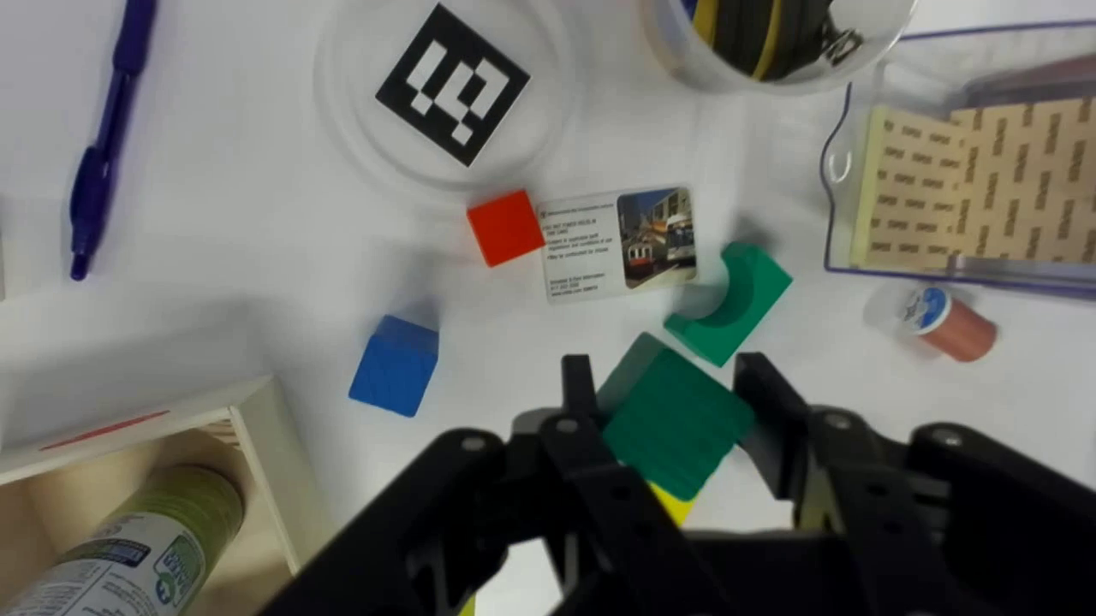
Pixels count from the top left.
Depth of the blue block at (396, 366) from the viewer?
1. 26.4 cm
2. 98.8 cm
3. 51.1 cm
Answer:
1
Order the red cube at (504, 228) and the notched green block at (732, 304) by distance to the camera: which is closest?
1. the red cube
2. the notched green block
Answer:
1
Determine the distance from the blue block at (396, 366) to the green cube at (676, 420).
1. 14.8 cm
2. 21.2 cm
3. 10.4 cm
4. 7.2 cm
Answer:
1
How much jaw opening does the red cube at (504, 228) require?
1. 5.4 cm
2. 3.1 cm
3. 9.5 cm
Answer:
2
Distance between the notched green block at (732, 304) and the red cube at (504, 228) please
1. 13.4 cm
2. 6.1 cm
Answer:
1
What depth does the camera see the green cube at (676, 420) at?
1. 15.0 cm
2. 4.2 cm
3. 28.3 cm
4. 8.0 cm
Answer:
1
